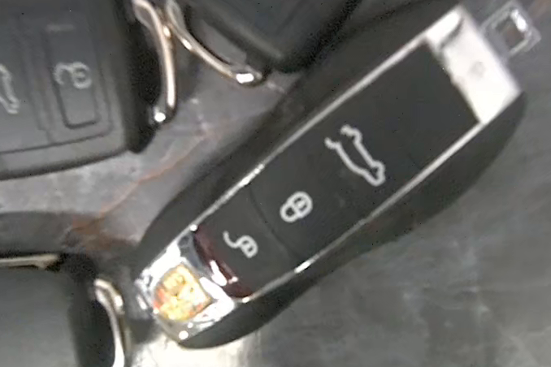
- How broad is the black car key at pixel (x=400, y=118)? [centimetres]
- 2.7 centimetres
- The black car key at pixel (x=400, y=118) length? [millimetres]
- 77 millimetres
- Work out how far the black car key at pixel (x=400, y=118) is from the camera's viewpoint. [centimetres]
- 8.6 centimetres
